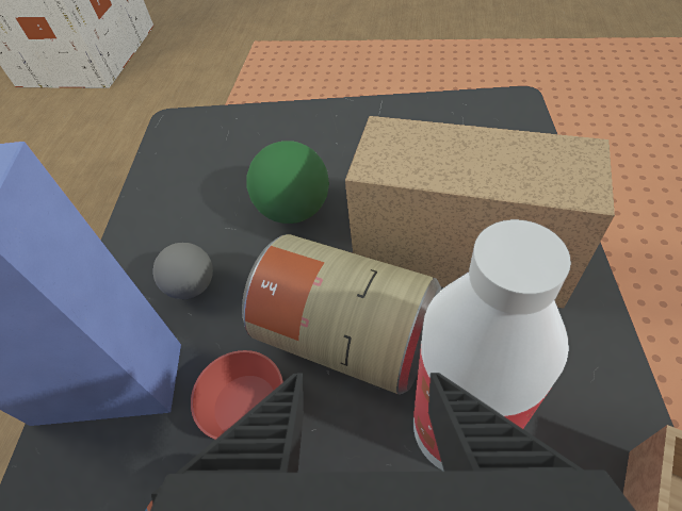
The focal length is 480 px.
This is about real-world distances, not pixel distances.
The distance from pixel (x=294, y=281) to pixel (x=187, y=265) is 0.101 m.
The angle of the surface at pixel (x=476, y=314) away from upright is 25°.
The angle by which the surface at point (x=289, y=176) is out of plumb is 51°.
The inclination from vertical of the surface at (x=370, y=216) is 0°.
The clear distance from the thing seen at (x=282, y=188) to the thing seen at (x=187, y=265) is 0.053 m.
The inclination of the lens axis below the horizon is 53°.
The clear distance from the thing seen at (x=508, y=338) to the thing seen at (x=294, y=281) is 0.006 m.
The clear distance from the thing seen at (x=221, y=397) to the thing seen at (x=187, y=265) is 0.062 m.
